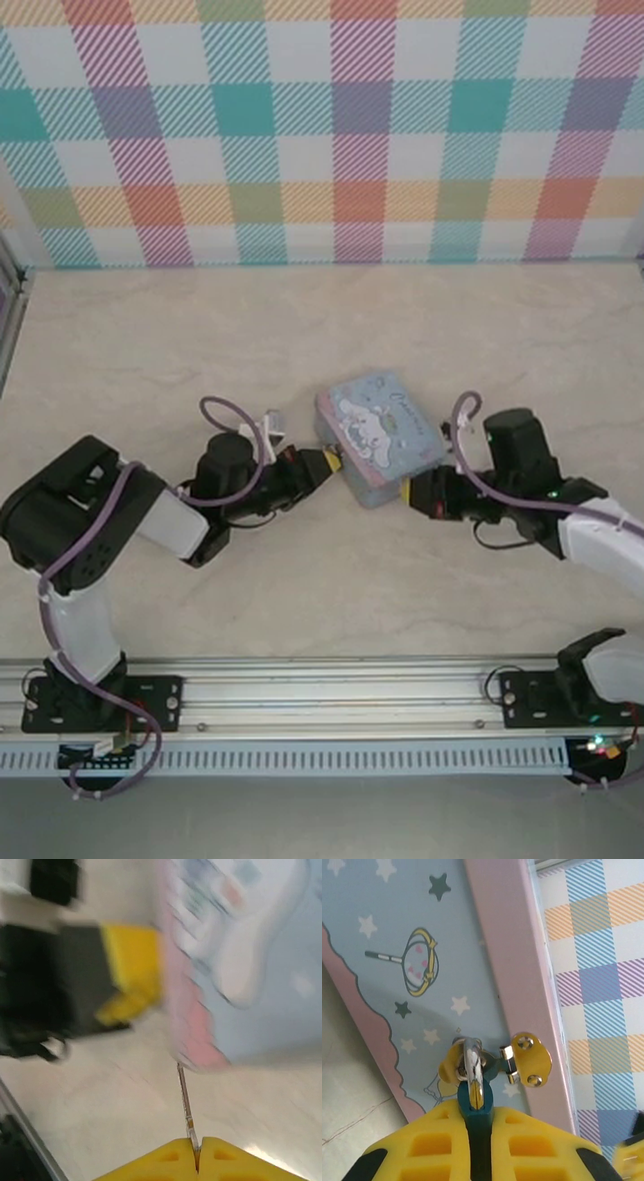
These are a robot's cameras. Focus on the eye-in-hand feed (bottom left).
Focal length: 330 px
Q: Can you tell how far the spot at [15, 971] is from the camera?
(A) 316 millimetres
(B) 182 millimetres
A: B
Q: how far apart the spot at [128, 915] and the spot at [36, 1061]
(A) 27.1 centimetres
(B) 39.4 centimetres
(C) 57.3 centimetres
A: A
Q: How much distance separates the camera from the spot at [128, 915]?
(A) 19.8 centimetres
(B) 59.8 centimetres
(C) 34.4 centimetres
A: C
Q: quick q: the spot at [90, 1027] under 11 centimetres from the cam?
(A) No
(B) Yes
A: A
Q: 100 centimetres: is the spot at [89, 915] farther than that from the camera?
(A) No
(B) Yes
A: A
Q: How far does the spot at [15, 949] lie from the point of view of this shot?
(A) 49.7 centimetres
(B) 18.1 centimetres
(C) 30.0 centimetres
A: B
